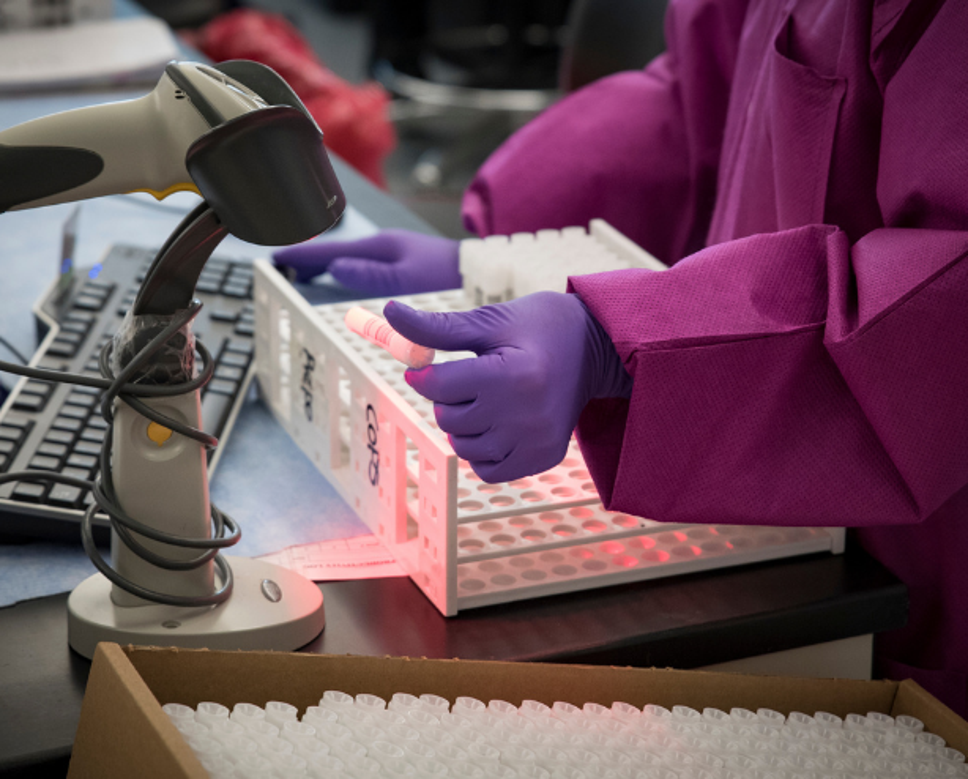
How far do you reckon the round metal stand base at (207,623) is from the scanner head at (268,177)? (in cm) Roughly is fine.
21 cm
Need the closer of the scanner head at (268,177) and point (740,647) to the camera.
the scanner head at (268,177)
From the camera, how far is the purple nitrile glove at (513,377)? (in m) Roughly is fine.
0.76 m
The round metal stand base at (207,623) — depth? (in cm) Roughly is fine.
74 cm
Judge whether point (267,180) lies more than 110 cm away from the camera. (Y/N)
N
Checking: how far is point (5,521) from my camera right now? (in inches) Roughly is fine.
33 in
